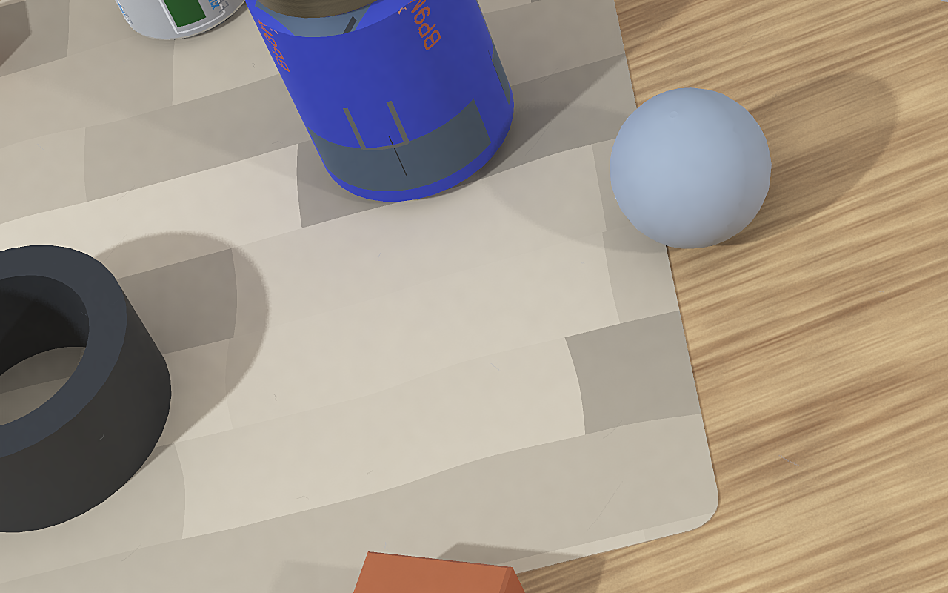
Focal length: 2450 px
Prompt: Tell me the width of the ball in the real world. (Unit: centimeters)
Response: 6 cm

